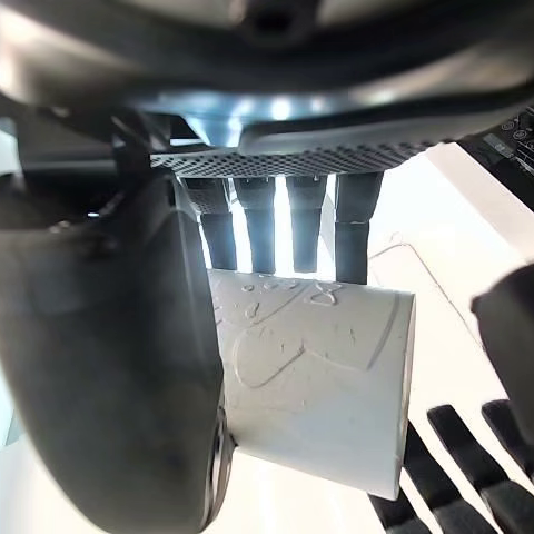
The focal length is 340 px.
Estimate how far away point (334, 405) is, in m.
0.091
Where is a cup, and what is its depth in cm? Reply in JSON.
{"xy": [310, 379], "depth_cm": 9.4}
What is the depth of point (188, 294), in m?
0.060
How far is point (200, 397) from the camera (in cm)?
6.4
